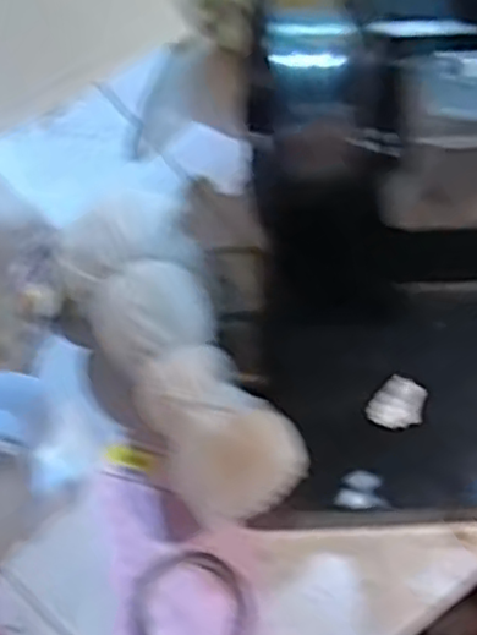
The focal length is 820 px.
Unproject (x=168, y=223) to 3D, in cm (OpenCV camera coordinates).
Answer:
(-6.1, -8.0, 70.6)

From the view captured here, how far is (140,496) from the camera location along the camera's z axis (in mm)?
680

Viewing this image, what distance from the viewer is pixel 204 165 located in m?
0.88

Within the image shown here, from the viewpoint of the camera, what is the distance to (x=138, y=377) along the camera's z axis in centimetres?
65.9

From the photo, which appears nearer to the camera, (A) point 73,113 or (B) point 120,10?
(A) point 73,113

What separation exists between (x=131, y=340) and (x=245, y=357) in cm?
10.3

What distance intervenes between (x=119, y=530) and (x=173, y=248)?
239mm

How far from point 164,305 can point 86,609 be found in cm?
24.9

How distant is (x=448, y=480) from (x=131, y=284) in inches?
11.65

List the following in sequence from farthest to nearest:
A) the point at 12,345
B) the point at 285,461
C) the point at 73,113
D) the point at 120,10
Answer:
the point at 120,10
the point at 73,113
the point at 12,345
the point at 285,461

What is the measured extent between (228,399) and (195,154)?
13.87 inches

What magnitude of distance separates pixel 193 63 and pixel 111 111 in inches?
5.26

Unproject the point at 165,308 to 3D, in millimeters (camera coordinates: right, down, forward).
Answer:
(-59, -6, 659)

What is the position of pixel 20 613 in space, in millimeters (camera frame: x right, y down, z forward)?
(-172, 233, 629)

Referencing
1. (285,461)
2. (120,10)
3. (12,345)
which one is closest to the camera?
(285,461)

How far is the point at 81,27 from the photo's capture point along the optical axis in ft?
7.41

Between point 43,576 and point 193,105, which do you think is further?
point 193,105

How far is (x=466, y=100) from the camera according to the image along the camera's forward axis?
40.3 cm

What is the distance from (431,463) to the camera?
0.66m

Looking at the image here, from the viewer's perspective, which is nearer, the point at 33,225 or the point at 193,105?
the point at 33,225

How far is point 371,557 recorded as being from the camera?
2.166 ft

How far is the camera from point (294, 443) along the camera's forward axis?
0.62m

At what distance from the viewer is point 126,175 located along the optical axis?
0.83 meters
